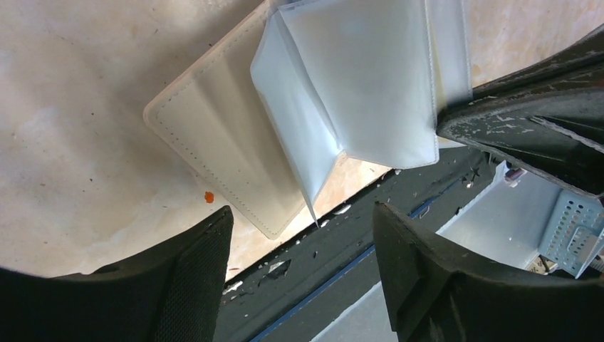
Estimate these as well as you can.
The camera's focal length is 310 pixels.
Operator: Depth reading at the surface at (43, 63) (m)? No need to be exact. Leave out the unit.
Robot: 0.10
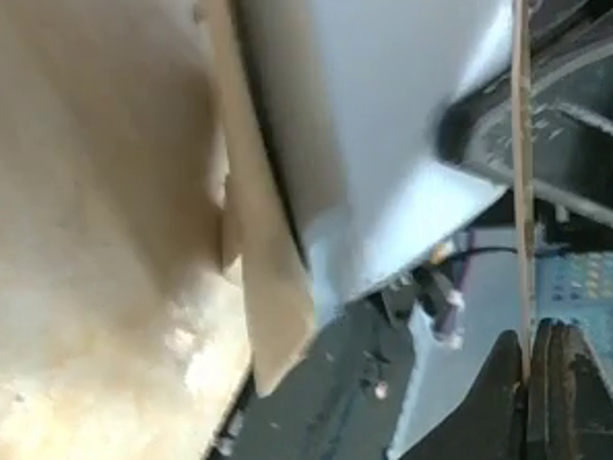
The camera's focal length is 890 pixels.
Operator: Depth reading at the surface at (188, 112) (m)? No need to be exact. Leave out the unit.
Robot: 0.29
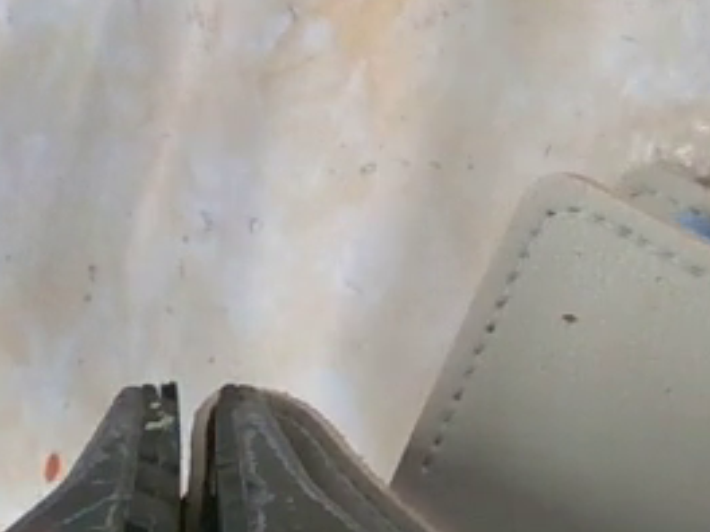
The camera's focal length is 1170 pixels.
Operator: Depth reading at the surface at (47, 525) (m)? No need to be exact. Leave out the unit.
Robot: 0.09
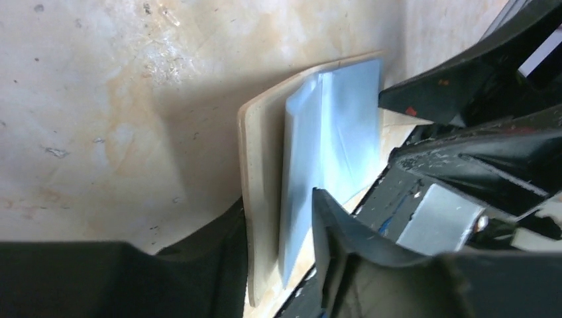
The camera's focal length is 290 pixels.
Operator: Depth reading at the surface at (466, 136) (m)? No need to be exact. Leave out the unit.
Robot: 0.15
